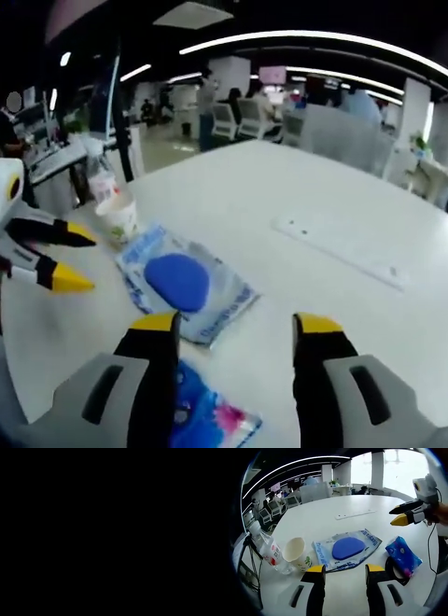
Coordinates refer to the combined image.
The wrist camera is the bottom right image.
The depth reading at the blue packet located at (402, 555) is 16.6 cm.
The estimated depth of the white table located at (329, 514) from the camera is 45.1 cm.
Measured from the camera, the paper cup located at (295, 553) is 16.8 cm away.
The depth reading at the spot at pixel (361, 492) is 221.7 cm.
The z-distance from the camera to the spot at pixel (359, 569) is 18.6 cm.
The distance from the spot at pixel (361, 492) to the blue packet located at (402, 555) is 258.5 cm.
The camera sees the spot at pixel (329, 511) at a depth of 49.1 cm.
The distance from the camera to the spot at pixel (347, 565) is 19.0 cm.
